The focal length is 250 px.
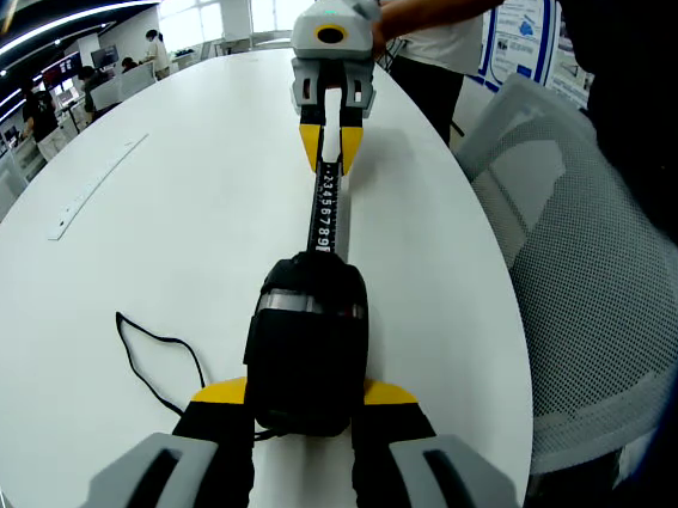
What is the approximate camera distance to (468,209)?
0.27 metres

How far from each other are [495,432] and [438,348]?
0.285 ft

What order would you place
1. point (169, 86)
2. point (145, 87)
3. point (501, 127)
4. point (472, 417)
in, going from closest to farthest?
point (472, 417) < point (501, 127) < point (169, 86) < point (145, 87)

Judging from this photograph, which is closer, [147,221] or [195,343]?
[195,343]

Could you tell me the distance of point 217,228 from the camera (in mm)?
216

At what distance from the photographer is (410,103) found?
51.3 centimetres

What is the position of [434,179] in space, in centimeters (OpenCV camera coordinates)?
(12.4, -9.5, 29.9)

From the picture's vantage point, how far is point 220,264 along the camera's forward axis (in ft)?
0.63

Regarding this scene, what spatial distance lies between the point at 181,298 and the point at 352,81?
0.25 m

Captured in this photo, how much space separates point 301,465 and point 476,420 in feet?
0.41

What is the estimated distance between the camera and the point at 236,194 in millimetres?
248

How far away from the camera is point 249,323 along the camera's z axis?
0.16 metres

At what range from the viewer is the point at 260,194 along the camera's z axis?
0.25 metres

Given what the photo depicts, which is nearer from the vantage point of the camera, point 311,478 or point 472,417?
point 311,478

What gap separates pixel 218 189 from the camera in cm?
25.2

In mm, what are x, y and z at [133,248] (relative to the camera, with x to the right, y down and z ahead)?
(-205, -9, 193)

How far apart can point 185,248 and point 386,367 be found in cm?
19.4

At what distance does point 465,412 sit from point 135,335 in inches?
10.01

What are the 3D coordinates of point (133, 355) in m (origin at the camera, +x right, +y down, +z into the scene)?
(-0.153, 0.076, 0.132)

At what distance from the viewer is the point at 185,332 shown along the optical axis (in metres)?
0.15

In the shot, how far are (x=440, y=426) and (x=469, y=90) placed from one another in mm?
2761

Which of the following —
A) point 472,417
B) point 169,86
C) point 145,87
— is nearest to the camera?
point 472,417
